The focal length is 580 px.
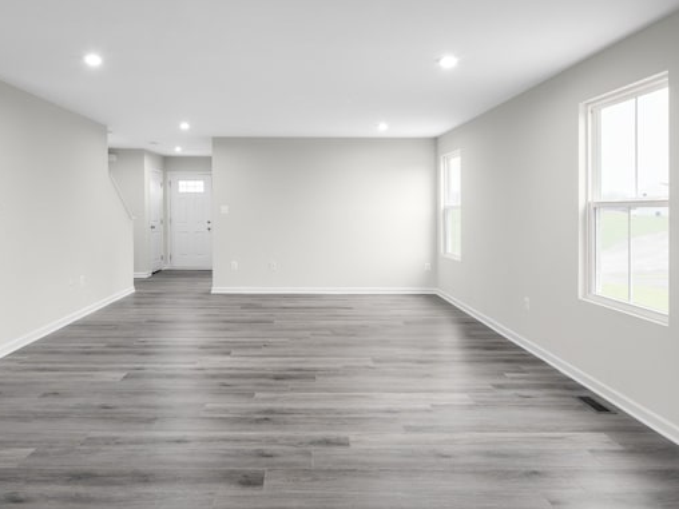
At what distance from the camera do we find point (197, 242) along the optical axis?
12269 millimetres

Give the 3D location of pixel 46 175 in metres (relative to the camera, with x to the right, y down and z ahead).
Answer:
(-2.96, -0.80, 5.67)

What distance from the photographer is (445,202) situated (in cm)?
863

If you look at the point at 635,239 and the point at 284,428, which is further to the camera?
the point at 635,239

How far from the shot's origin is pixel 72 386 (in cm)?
397

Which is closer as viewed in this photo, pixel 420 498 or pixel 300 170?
pixel 420 498

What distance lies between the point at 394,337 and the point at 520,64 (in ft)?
8.93

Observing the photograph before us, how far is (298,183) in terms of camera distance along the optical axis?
8.75 m

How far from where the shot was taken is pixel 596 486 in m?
2.62

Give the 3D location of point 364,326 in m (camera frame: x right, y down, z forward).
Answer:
(0.26, 0.78, 6.31)

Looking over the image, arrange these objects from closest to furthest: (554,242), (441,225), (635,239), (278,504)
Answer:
(278,504), (635,239), (554,242), (441,225)

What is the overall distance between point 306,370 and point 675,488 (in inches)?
100.0

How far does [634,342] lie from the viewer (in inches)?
144

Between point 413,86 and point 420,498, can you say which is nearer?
point 420,498

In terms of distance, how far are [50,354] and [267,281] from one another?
422cm

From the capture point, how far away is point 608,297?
4.15m

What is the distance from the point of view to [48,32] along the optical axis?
357 centimetres

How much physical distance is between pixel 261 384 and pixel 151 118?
4253mm

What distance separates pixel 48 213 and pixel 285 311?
9.61 ft

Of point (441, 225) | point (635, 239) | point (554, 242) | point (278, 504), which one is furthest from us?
point (441, 225)

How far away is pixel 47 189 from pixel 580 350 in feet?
16.7

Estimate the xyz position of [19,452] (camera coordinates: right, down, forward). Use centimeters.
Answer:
(-162, 100, 283)

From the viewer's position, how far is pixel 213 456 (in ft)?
9.34
